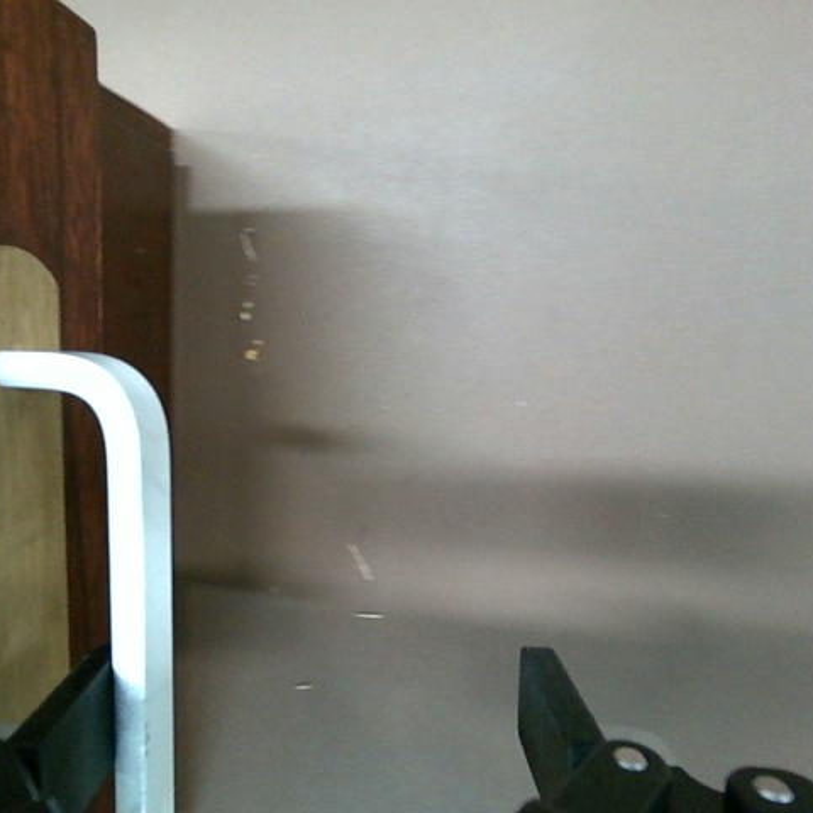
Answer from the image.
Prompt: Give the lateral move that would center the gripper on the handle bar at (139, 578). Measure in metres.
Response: Left: 0.037 metres

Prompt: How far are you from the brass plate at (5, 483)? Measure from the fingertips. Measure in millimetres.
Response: 88 millimetres

